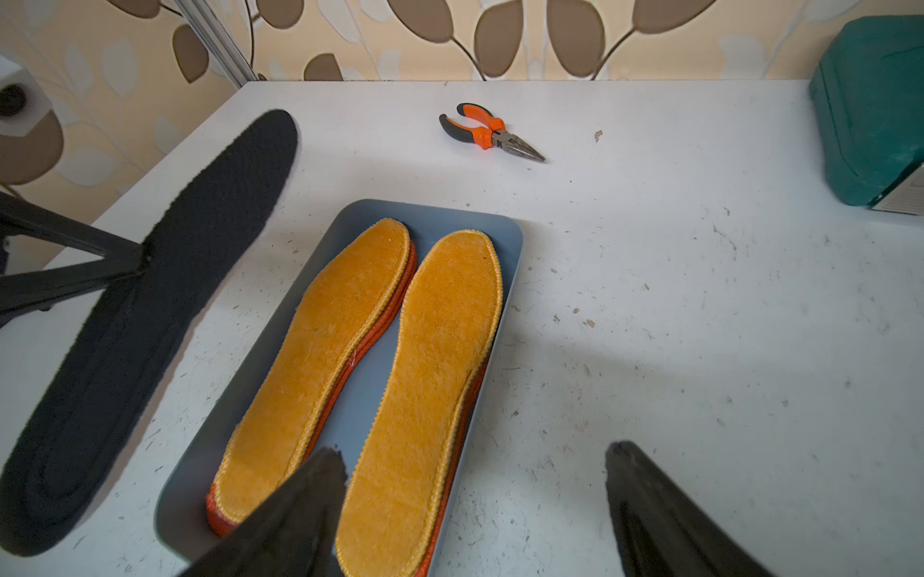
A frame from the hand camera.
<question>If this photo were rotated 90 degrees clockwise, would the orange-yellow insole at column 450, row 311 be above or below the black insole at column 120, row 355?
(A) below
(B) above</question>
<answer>(A)</answer>
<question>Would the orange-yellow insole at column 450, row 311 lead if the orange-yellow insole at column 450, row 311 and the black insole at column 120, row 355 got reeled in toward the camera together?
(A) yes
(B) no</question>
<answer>(B)</answer>
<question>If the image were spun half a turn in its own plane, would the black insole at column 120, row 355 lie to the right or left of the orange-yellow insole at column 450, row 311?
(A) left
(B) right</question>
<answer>(B)</answer>
